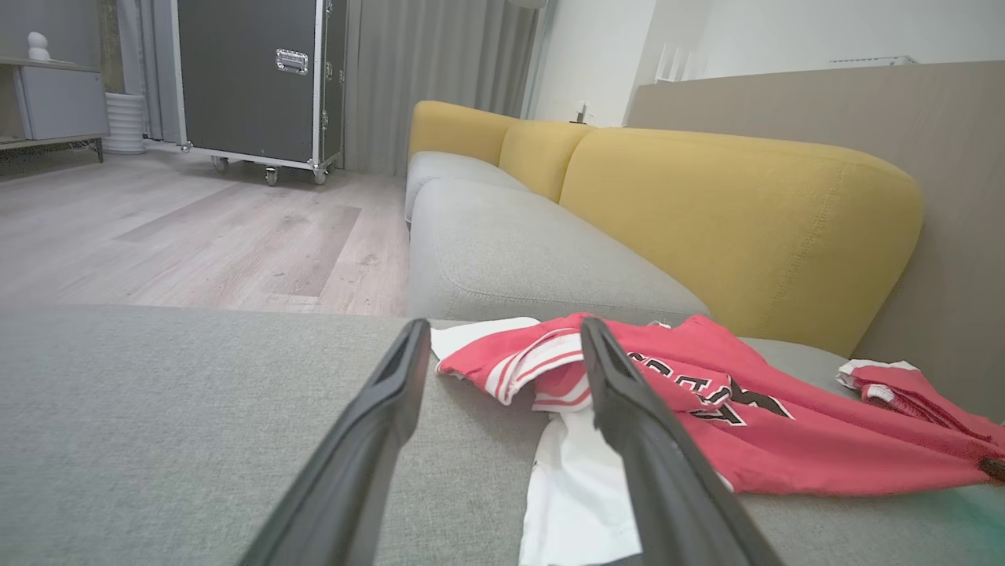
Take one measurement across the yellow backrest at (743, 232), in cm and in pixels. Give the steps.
True size ~ 111.1 cm
Opposite edges: (560, 197), (905, 263)
Size in pixels = sqrt((905 - 560)**2 + (263 - 197)**2) = 351 px
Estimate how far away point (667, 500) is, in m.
0.06
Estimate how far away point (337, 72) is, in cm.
254.0
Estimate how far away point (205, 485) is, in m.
0.19
